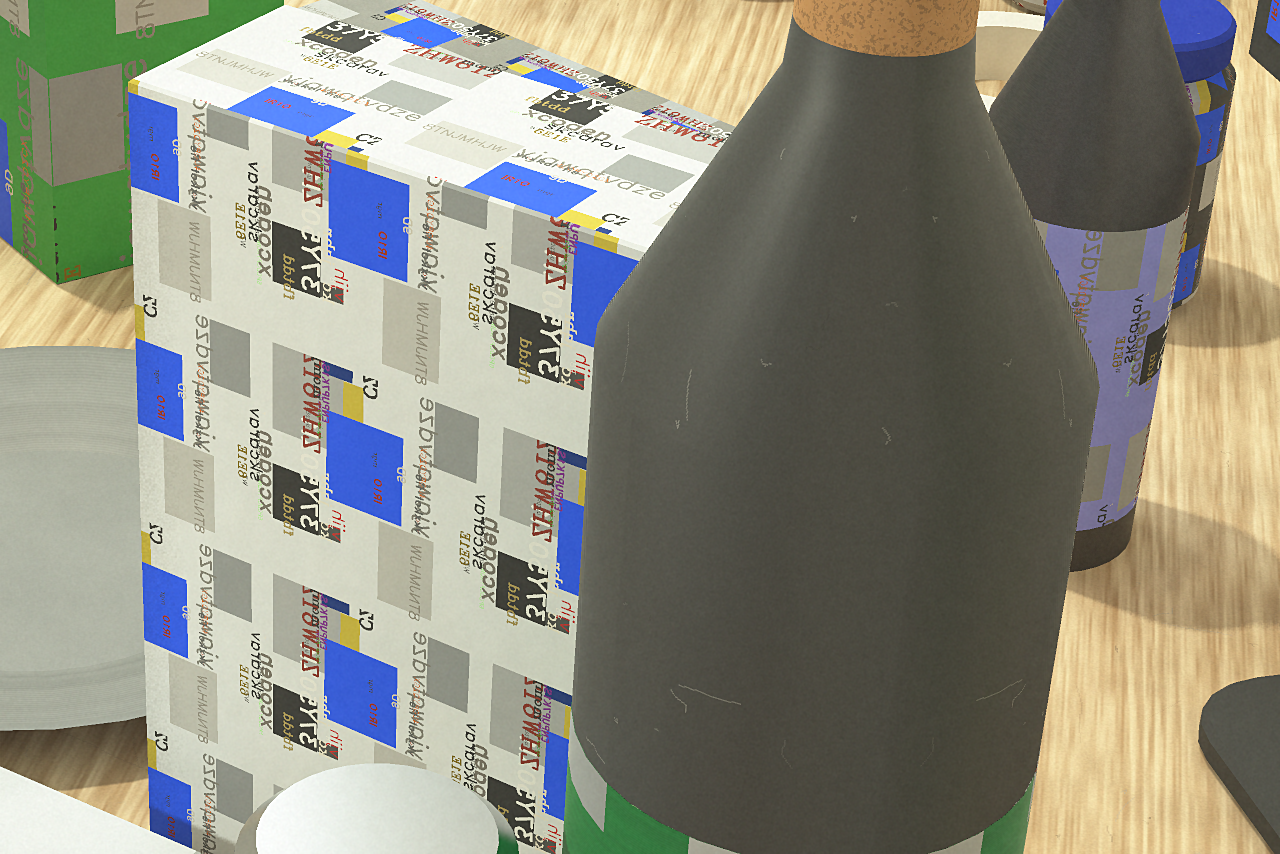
From the lens, the spot at pixel (711, 354) is about 47.1 cm away.
From the lens, the spot at pixel (832, 399) is about 46.3 cm away.
From the lens, the spot at pixel (436, 142) is about 61.4 cm away.
From the lens, the spot at pixel (753, 372) is about 46.7 cm away.
From the lens, the spot at pixel (188, 467) is about 67.3 cm away.
From the lens, the spot at pixel (670, 33) is about 122.3 cm away.
From the lens, the spot at pixel (128, 484) is about 87.9 cm away.
The distance from the spot at pixel (832, 399) to the spot at pixel (128, 484) is 45.7 cm.
